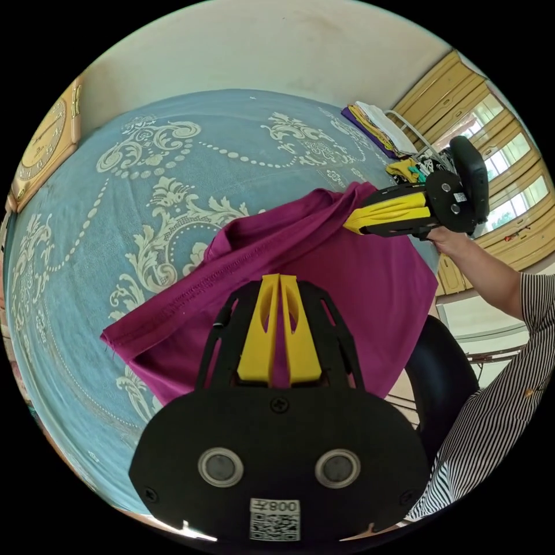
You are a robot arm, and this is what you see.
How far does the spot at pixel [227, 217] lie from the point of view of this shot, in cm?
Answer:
The spot at pixel [227, 217] sits about 22.5 cm away.
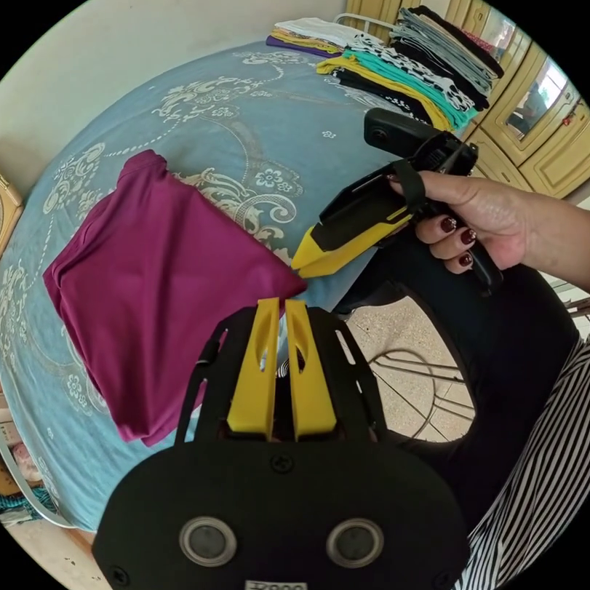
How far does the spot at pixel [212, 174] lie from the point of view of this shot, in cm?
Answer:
The spot at pixel [212, 174] sits about 29.5 cm away.
